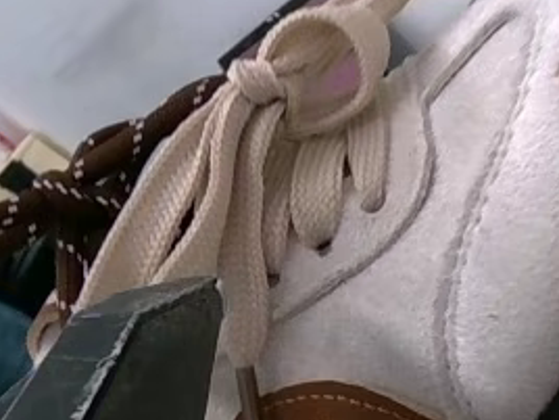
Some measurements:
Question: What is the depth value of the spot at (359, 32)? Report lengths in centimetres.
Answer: 13.3

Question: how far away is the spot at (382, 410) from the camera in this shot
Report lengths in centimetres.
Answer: 11.6

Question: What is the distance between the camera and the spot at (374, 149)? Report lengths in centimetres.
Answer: 12.7

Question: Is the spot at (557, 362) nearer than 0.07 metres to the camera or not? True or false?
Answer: False.

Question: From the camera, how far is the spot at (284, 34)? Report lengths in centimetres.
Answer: 13.3

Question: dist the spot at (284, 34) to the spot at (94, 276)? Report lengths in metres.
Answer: 0.049

